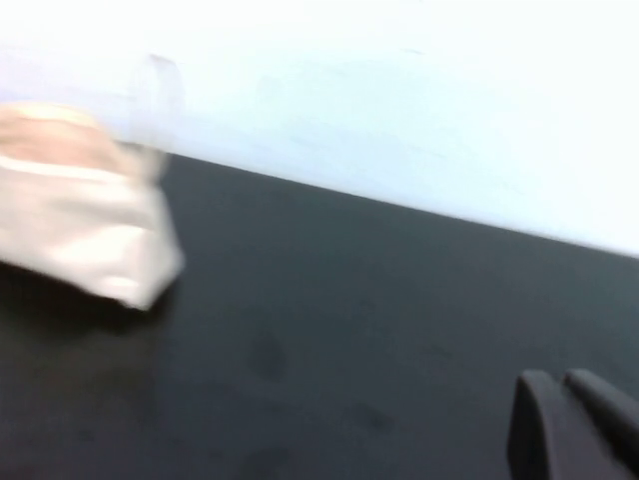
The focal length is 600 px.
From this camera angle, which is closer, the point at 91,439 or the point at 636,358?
the point at 91,439

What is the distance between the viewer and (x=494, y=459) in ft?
1.206

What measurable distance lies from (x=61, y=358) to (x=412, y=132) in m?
0.378

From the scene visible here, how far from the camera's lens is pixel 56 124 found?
0.404 metres

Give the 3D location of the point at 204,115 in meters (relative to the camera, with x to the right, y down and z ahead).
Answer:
(-0.117, -0.142, 0.627)

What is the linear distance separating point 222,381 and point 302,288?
0.116m

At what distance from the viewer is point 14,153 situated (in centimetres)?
39.1

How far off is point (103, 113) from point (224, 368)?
1.239 ft

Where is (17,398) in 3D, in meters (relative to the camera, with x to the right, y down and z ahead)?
(-0.173, 0.084, 0.352)

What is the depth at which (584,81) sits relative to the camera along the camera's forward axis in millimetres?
541

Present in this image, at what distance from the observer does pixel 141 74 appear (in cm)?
61.9

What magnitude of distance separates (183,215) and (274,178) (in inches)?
4.71

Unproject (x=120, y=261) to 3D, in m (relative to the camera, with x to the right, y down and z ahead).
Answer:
(-0.133, 0.006, 0.410)

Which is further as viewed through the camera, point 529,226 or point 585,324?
point 529,226

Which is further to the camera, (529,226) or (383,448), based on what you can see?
(529,226)

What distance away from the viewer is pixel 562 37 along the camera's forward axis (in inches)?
20.70

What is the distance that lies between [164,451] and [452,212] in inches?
15.59

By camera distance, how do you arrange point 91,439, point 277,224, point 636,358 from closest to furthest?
1. point 91,439
2. point 636,358
3. point 277,224

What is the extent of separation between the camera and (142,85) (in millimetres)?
625

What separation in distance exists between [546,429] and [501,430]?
31.7cm

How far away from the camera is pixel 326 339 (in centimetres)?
43.2

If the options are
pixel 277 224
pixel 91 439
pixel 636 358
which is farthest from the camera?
pixel 277 224

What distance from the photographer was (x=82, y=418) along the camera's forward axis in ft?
1.140
